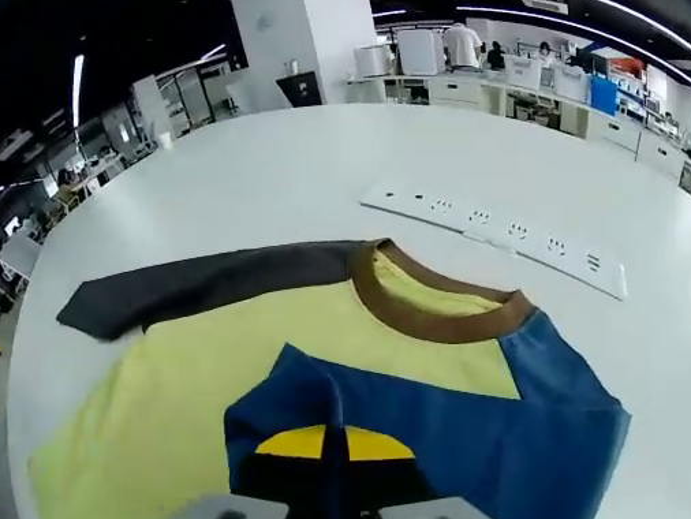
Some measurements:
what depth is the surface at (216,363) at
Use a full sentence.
The distance from the camera to the surface at (216,363) is 179 millimeters.
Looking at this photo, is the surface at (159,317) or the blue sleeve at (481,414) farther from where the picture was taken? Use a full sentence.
Of the surface at (159,317) and the blue sleeve at (481,414), the more remote from the camera is the surface at (159,317).
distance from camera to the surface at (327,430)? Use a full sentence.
The distance from the camera to the surface at (327,430) is 96 millimeters.
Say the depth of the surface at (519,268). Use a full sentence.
Judging by eye, the surface at (519,268) is 213 millimeters from the camera.
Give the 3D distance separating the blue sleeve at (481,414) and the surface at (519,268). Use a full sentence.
The distance of the blue sleeve at (481,414) from the surface at (519,268) is about 137 millimeters.
